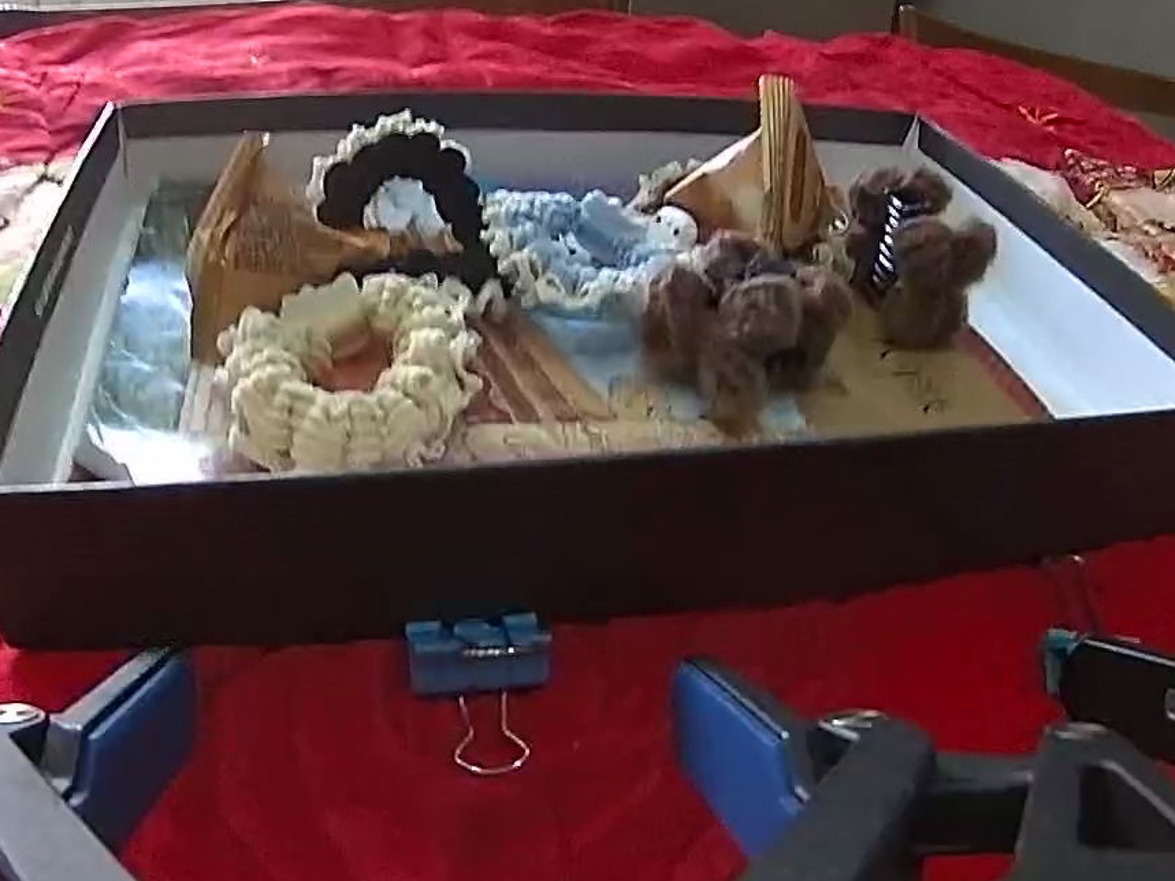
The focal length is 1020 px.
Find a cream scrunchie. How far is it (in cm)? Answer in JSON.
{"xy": [285, 422], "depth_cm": 21.6}
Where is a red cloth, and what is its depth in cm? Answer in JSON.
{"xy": [322, 805], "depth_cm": 16.4}
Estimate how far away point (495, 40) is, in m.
0.546
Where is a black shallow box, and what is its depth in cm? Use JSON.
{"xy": [1157, 422], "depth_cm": 19.5}
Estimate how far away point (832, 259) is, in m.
0.296
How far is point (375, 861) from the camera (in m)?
0.155
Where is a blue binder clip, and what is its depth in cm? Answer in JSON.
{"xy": [467, 657], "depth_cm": 18.4}
